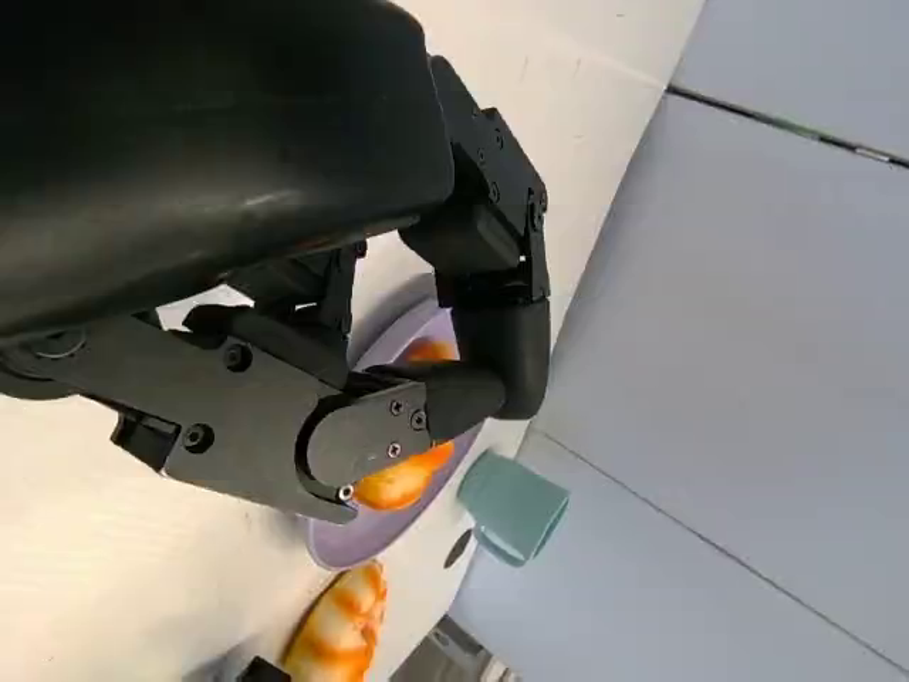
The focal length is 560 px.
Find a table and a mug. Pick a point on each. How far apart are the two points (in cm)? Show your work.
Table: at (142, 569), depth ≈ 24.0 cm
Mug: at (512, 503), depth ≈ 51.2 cm
Difference across the image ≈ 19.0 cm
Depth difference = 51.2 - 24.0 = 27.2 cm
Straight-line distance = √(difference across the image² + depth difference²) = √(19.0² + 27.2²) = 33.2 cm
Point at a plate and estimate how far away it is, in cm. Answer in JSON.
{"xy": [362, 533], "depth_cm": 36.8}
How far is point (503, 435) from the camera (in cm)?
58.4
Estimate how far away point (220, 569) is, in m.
0.290
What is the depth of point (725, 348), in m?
0.501
